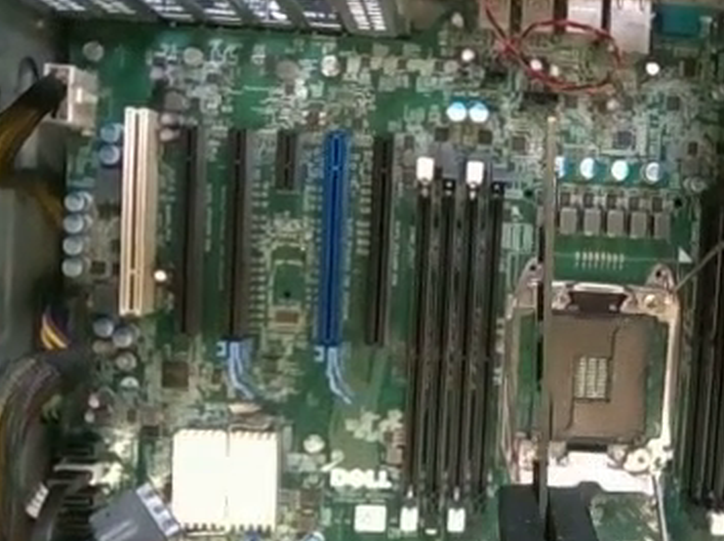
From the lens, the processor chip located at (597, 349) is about 14.3 inches away.
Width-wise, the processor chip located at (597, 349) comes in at 1.8 inches.
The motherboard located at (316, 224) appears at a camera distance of 13.9 inches.
